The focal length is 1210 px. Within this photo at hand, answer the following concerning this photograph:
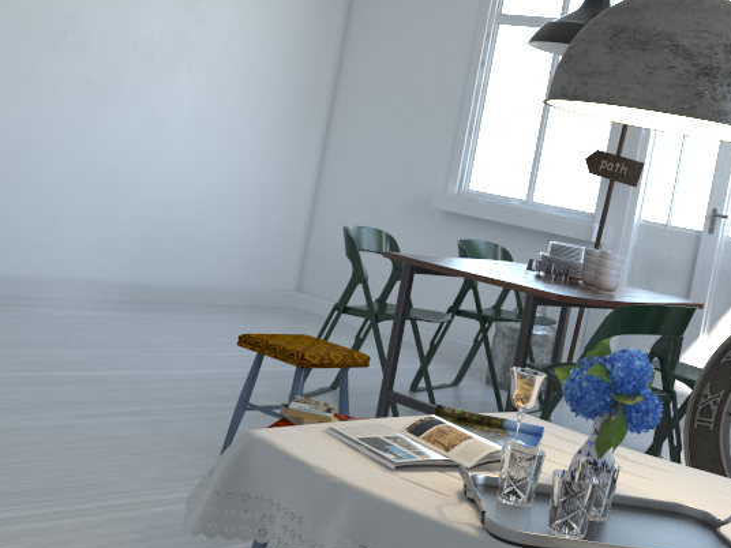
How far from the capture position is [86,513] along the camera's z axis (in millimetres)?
4291

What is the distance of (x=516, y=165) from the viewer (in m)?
9.13

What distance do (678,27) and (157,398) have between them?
13.8ft

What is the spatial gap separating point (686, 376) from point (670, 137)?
2.64m

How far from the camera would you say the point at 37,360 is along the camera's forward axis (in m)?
6.59

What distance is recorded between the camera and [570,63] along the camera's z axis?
104 inches

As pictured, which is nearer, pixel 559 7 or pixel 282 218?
pixel 559 7

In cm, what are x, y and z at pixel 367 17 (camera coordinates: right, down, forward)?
(2, -218, 1014)

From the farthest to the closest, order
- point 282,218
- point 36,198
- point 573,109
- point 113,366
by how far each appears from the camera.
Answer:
1. point 282,218
2. point 36,198
3. point 113,366
4. point 573,109

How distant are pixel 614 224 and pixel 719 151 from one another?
92 centimetres

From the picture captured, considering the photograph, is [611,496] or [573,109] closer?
[611,496]

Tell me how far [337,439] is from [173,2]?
6661 millimetres

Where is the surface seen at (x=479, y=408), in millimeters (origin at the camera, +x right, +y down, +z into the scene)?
(699, 820, 7430)

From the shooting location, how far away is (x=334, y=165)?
10307 mm

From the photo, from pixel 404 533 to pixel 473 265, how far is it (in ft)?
13.5

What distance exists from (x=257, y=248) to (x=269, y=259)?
0.18 metres

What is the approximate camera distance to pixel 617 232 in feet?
27.7

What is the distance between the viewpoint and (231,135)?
963 centimetres

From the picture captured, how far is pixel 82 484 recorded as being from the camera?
460 cm

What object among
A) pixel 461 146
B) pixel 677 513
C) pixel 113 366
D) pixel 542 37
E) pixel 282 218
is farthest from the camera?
pixel 282 218

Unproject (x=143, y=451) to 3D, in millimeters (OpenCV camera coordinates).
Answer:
(-924, 742, 5178)

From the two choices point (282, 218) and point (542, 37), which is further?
point (282, 218)

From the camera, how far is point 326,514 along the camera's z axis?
260cm
